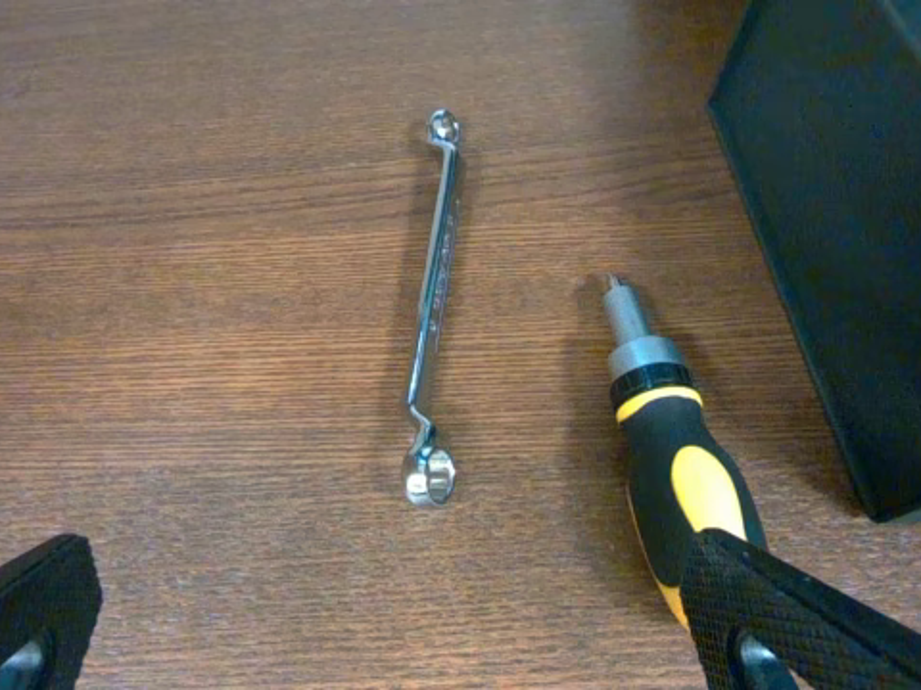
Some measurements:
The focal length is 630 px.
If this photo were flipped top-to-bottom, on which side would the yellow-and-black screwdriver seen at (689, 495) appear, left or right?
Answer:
Right.
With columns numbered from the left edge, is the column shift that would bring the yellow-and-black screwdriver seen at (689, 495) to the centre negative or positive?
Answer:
Negative.
